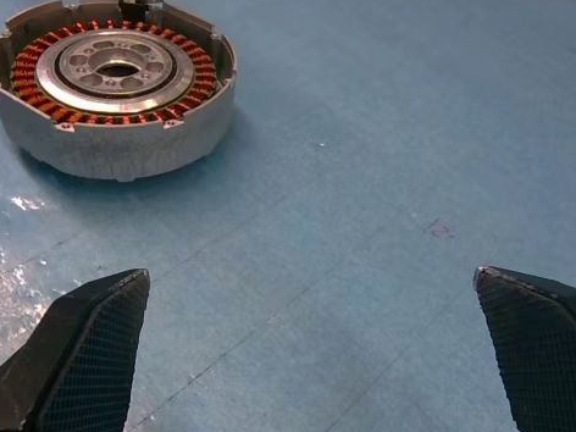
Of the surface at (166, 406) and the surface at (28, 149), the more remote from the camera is the surface at (28, 149).
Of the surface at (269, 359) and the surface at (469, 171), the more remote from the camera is the surface at (469, 171).
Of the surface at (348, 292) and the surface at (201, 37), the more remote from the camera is the surface at (201, 37).
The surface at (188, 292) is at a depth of 16.4 centimeters.
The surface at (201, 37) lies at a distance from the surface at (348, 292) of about 13.3 centimeters.
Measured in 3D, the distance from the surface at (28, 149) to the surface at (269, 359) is 12.2 centimeters.
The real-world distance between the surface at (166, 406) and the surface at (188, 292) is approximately 4.0 centimeters.
